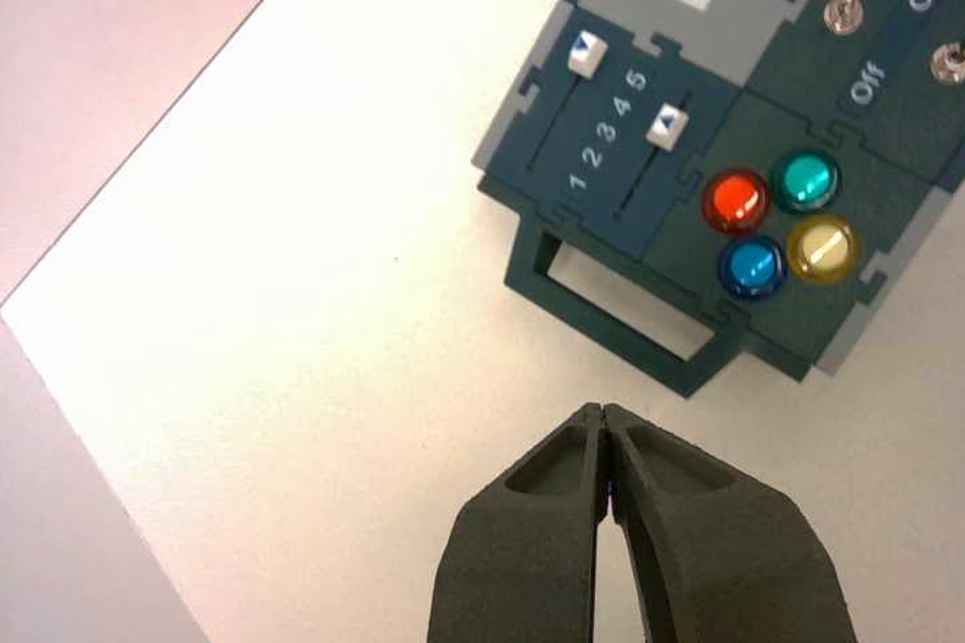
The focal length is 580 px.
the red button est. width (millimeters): 31
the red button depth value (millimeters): 279
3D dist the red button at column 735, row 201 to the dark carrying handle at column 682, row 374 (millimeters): 89
